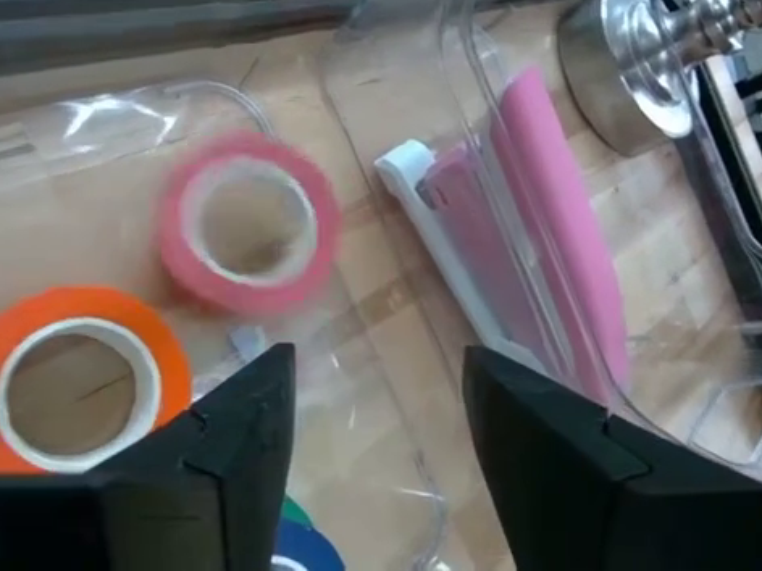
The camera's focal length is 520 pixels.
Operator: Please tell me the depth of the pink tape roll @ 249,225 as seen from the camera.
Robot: 0.215 m.
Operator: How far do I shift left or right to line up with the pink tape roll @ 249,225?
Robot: Left: 0.045 m.
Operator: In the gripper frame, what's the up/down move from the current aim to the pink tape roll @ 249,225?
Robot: Up: 0.005 m.
